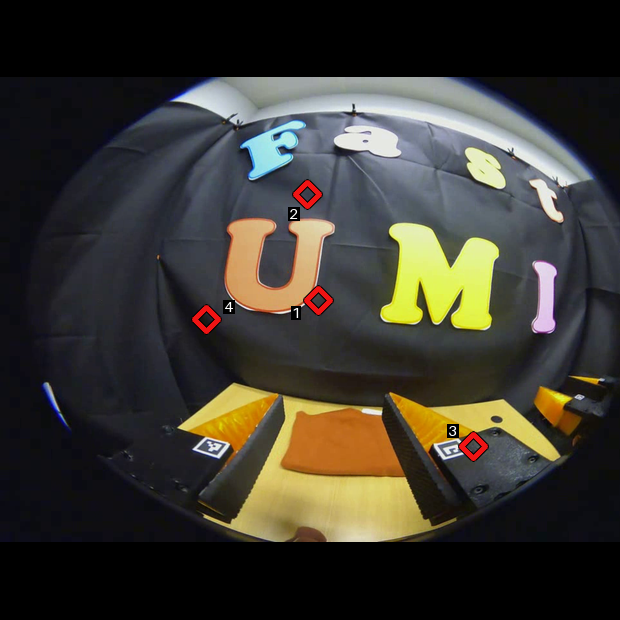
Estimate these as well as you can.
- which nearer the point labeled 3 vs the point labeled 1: point labeled 3
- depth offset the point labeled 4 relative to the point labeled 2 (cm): 7
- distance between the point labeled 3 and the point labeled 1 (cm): 42
